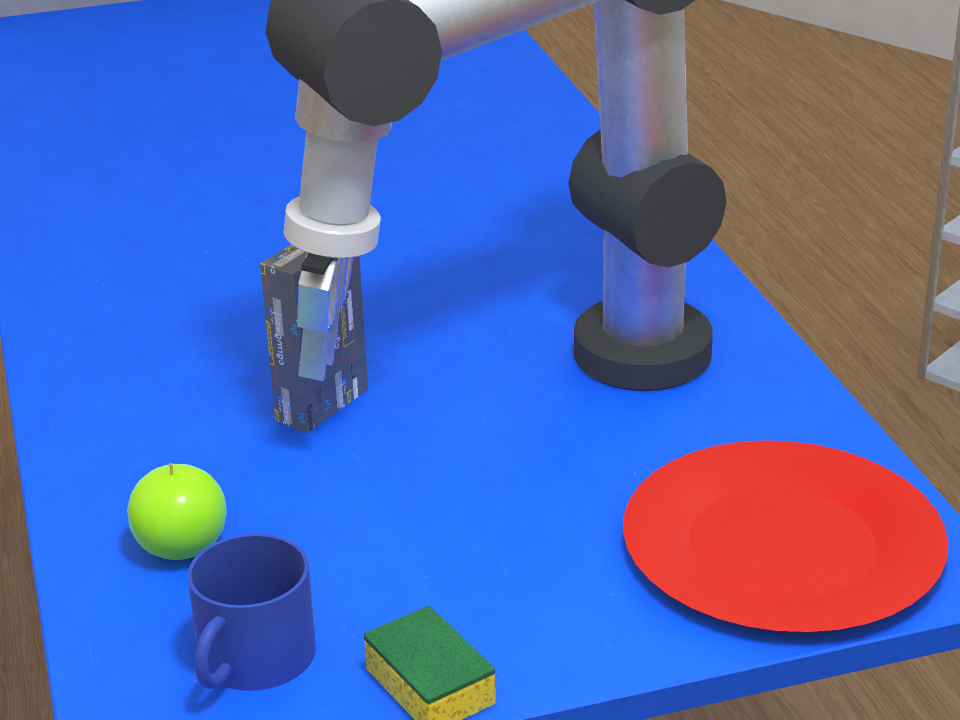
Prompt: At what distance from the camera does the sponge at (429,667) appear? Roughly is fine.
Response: 4 feet

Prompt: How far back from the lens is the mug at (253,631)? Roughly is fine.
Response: 4 feet

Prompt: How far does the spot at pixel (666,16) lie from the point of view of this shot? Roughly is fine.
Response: 5 feet

